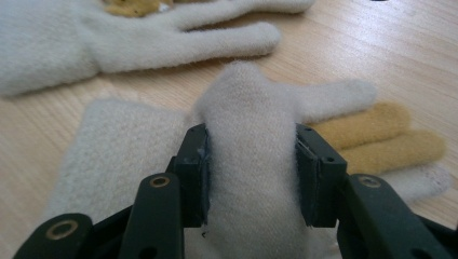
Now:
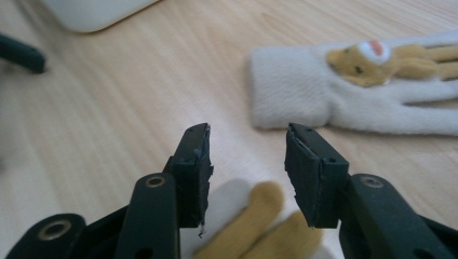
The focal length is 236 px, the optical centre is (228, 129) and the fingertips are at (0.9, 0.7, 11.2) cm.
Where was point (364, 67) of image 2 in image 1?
out of view
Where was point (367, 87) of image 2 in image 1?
[138, 17]
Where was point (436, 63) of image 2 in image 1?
out of view
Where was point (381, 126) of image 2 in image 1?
[151, 60]
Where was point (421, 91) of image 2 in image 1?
[201, 12]
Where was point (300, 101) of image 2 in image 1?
[44, 49]
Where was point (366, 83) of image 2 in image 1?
[135, 12]
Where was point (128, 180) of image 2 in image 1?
out of view
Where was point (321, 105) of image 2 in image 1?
[75, 48]
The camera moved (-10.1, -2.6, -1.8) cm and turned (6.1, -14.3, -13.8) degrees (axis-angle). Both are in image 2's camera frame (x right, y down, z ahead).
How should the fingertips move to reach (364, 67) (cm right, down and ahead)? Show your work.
Match in image 1: out of view, so can't triangulate
Depth ≈ 16.3 cm
Right of the camera = (x − centre x) × depth ÷ focal length = (364 − 228) × 16.3 ÷ 236 = 9.4 cm
Down from the camera = (y − centre y) × depth ÷ focal length = (67 − 129) × 16.3 ÷ 236 = -4.3 cm
From the fingertips = (right, down, depth) − fingertips = (9.4, -4.3, 16.3) − (0.9, 0.7, 11.2) = (8.5, -5.0, 5.1) cm
Would the fingertips close on that exact spot? no
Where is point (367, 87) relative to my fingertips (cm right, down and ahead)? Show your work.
Match in image 1: (138, 17)
Lens distortion: small
With the camera's turn undone = (138, 17) rotated by (-6.1, 14.3, 13.8) degrees = (226, 41)
Parallax in x = 226 − 367 = -141 px
Pixels from centre = 226 − 228 = -2 px
Depth = (focal length × move right − pixels from centre × move ahead) ÷ parallax = (236 × (-10.1) − (-2) × (-1.8)) ÷ (-141) = (-2383.6 − 3.6) ÷ (-141) = -2387.2 ÷ (-141) = 16.9 cm
Right of the camera = (x − centre x) × depth ÷ focal length = (367 − 228) × 16.9 ÷ 236 = 10.0 cm
Down from the camera = (y − centre y) × depth ÷ focal length = (87 − 129) × 16.9 ÷ 236 = -3.0 cm
From the fingertips = (right, down, depth) − fingertips = (10.0, -3.0, 16.9) − (0.9, 0.7, 11.2) = (9.1, -3.7, 5.7) cm
Would the fingertips close on that exact spot? no
